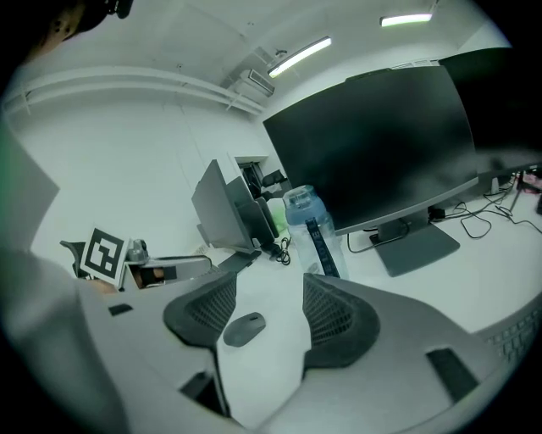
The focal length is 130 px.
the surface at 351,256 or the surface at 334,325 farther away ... the surface at 351,256
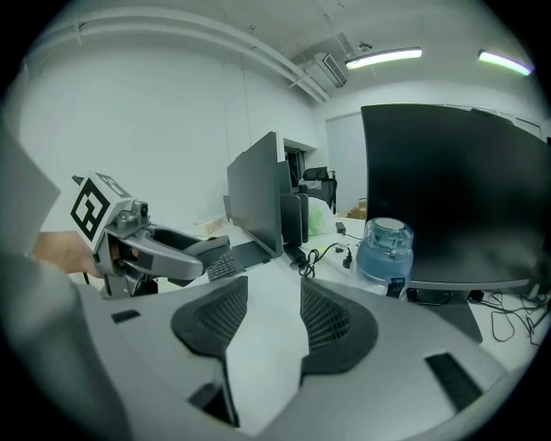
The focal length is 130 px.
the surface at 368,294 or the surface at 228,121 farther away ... the surface at 228,121
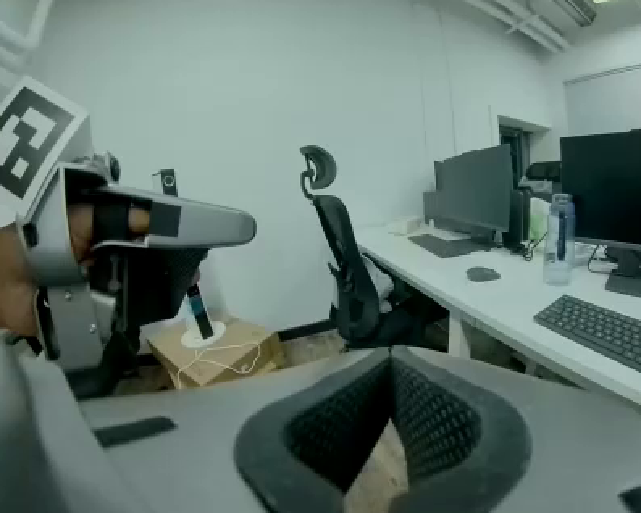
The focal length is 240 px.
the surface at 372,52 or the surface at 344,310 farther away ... the surface at 372,52
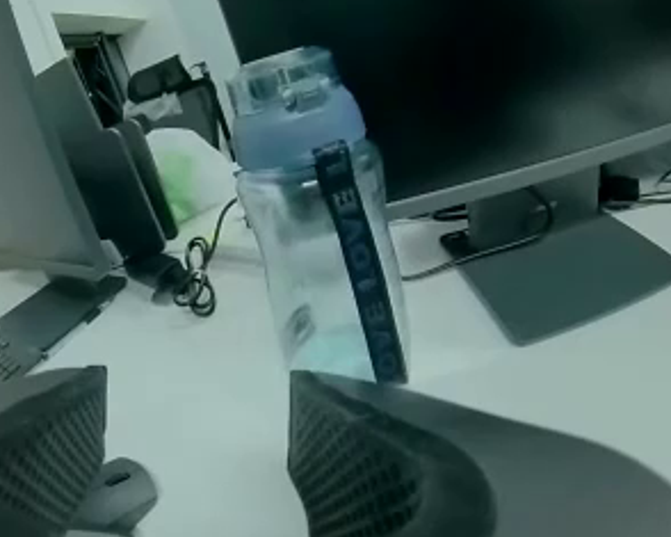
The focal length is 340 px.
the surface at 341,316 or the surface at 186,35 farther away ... the surface at 186,35
